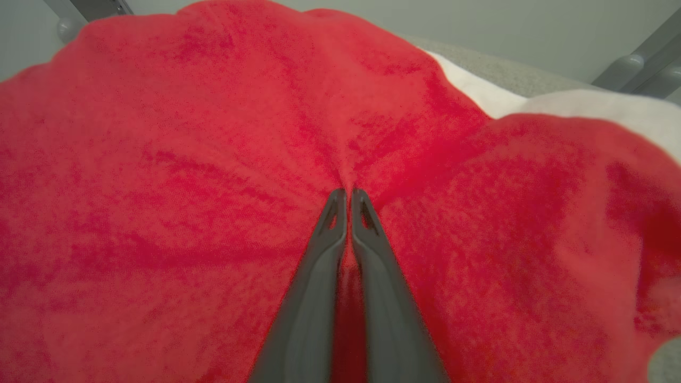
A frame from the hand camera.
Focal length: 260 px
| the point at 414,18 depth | 409 millimetres. |
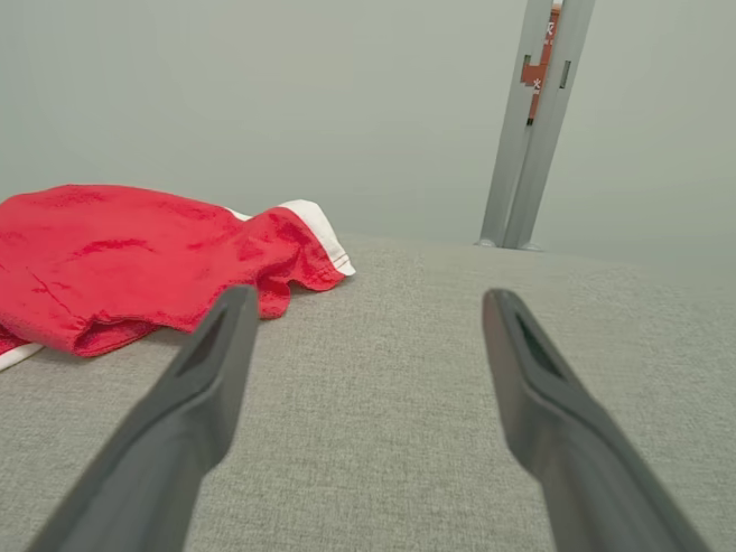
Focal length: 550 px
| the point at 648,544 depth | 61 millimetres. |
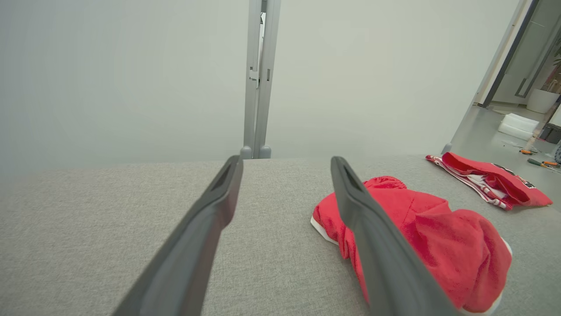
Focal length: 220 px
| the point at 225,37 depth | 572 millimetres. |
